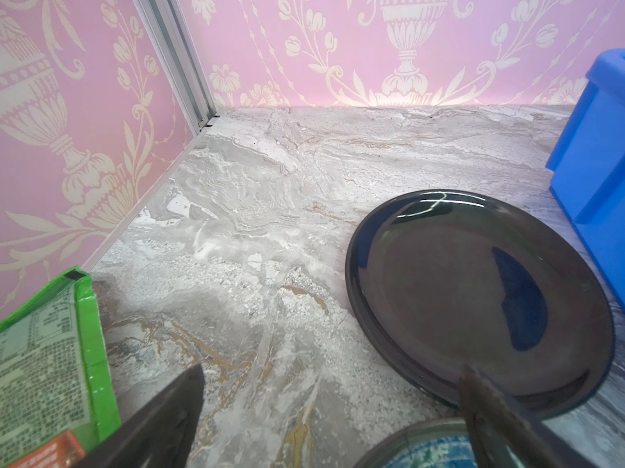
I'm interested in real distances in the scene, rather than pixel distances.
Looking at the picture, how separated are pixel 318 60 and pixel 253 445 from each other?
1.345 feet

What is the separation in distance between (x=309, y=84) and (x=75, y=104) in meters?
0.279

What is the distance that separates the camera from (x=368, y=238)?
18.4 centimetres

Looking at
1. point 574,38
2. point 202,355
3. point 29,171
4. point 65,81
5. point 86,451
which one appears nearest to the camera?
point 86,451

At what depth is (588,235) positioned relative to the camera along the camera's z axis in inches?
6.79

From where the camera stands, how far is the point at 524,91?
0.344m

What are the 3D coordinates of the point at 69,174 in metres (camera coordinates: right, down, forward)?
(-0.241, -0.056, 0.280)

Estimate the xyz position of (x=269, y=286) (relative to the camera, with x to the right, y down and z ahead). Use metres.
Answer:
(-0.030, 0.035, 0.194)

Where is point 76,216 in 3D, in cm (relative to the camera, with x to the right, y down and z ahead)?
(-24.1, -1.7, 28.8)

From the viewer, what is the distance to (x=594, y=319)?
0.430 feet

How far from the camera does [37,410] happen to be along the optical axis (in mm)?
138

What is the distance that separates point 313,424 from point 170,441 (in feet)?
0.250

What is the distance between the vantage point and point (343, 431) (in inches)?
5.24

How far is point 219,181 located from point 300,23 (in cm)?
23.4

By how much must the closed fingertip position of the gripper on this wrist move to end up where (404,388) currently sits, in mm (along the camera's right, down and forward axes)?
(44, 29, 46)

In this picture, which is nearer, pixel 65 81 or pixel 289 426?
pixel 289 426

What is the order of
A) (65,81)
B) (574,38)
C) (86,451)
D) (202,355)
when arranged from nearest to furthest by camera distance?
1. (86,451)
2. (202,355)
3. (65,81)
4. (574,38)

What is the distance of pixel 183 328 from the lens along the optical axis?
0.596 ft

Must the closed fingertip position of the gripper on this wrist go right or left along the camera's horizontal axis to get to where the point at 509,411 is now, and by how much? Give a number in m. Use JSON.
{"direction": "right", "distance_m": 0.046}

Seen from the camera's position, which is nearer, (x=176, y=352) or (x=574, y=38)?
(x=176, y=352)

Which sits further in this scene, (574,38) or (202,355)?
(574,38)

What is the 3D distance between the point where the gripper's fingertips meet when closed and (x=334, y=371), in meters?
0.062

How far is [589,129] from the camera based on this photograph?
0.172 metres

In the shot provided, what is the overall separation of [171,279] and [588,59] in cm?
52.4

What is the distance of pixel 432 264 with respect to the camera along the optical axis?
0.182 m

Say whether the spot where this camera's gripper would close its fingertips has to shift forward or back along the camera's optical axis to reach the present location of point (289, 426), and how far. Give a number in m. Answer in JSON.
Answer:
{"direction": "forward", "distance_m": 0.043}

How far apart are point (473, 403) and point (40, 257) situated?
35.2 centimetres
